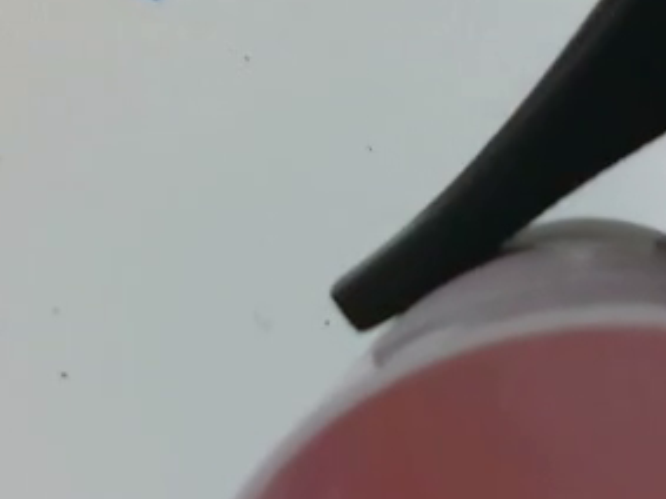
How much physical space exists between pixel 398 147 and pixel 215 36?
80 mm

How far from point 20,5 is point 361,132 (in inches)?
5.14

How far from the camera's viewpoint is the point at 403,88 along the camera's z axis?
578 mm

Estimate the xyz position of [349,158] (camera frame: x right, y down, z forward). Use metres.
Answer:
(0.006, -0.033, 0.533)

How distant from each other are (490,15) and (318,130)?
144mm

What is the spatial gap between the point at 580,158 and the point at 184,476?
0.262 metres

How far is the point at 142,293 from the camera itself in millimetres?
444

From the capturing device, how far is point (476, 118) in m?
0.587

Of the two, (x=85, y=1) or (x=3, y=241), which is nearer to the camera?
(x=3, y=241)

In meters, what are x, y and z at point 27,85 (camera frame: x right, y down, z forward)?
(-0.100, -0.053, 0.481)

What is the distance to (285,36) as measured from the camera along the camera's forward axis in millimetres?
564

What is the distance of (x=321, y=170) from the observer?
52.1cm

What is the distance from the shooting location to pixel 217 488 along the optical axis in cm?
40.8

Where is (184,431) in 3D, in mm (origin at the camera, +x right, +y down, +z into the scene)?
(-43, 53, 417)

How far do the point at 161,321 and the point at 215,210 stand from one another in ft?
0.185

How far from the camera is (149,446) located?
0.408 meters

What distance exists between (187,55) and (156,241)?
0.095 meters

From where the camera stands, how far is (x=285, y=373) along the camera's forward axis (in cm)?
45.0

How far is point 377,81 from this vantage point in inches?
22.56
